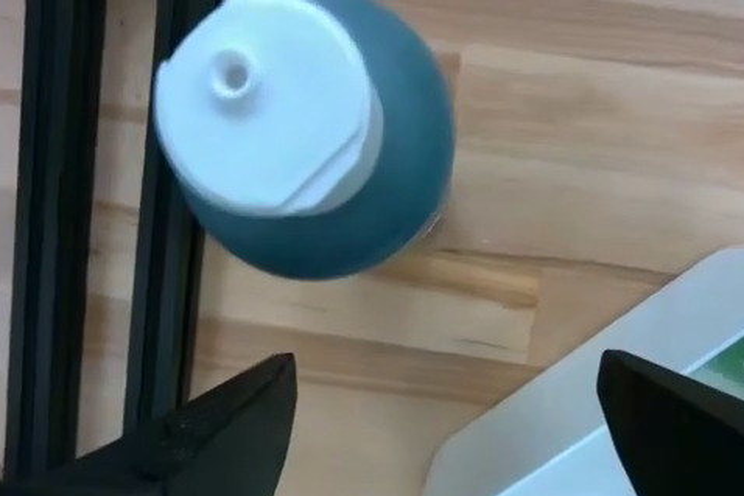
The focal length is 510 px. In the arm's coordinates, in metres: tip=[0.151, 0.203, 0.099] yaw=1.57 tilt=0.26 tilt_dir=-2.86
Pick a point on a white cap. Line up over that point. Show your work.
White cap: pixel (308, 137)
Where the gripper would land: (446, 302)
Offset right in the image: about -0.018 m
Offset up in the image: about 0.042 m
Image right, in the arm's axes = (cos(yaw), sin(yaw)) = (cos(1.57), sin(1.57)) = (0.001, 1.000)
Image up, in the arm's axes = (-sin(yaw), cos(yaw)) = (-1.000, 0.001)
Move = offset right * image right + offset up * image up = -0.018 * (0.001, 1.000) + 0.042 * (-1.000, 0.001) = (-0.042, -0.018) m
Goal = tip + move = (0.151, 0.203) + (-0.042, -0.018) = (0.109, 0.185) m
Length of the move = sqrt((-0.042)^2 + (-0.018)^2) = 0.046 m
Lined up before the move (within 0.02 m)? 0.046 >= 0.02, so no
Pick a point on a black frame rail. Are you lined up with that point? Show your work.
Black frame rail: pixel (58, 234)
Where the gripper would land: (446, 302)
Offset right in the image: about -0.164 m
Offset up in the image: about 0.032 m
Image right, in the arm's axes = (cos(yaw), sin(yaw)) = (cos(1.57), sin(1.57)) = (0.001, 1.000)
Image up, in the arm's axes = (-sin(yaw), cos(yaw)) = (-1.000, 0.001)
Move = offset right * image right + offset up * image up = -0.164 * (0.001, 1.000) + 0.032 * (-1.000, 0.001) = (-0.032, -0.164) m
Goal = tip + move = (0.151, 0.203) + (-0.032, -0.164) = (0.119, 0.039) m
Length of the move = sqrt((-0.032)^2 + (-0.164)^2) = 0.167 m
Lined up (within 0.02 m)? 0.167 >= 0.02, so no
